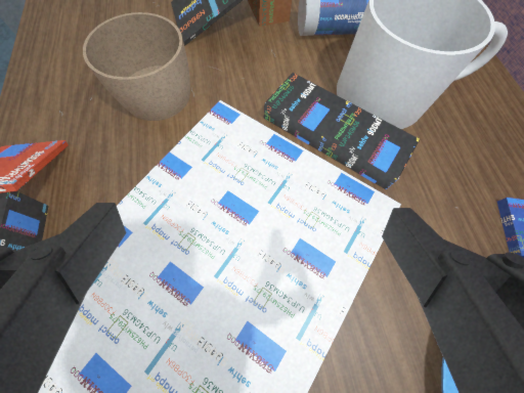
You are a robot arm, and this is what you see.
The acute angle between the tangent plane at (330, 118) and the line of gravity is 90°.
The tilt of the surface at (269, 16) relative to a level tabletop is 90°.
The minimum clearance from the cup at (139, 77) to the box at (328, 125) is 7.9 centimeters.
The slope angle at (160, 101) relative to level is 83°.
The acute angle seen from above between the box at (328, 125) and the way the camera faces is 59°.
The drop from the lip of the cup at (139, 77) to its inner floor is 5.1 centimeters.
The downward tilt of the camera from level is 68°.
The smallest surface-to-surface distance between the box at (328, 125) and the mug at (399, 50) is 0.5 centimeters.
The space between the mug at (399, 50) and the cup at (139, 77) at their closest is 15.5 centimeters.
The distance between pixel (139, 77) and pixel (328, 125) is 16.6 centimeters.
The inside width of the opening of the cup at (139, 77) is 7.9 centimeters.
